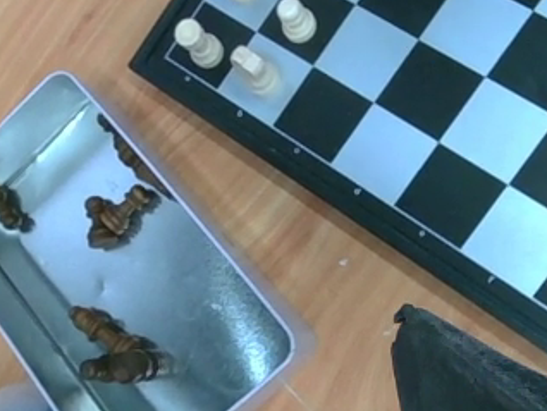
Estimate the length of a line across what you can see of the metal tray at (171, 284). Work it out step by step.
Real size ≈ 11.8 cm
Edges: (20, 360), (190, 207)
Size in the image = √((190 − 20)² + (360 − 207)²) = 229 px
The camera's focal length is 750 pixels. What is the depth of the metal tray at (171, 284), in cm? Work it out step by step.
Depth = focal length × real size / size in the image = 750 × 11.8 / 229 = 38.6 cm
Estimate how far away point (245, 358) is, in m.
0.378
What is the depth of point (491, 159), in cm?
33.0
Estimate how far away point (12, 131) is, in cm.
40.4
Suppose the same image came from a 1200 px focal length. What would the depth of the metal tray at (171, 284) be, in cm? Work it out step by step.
Depth = focal length × real size / size in the image = 1200 × 11.8 / 229 = 61.8 cm
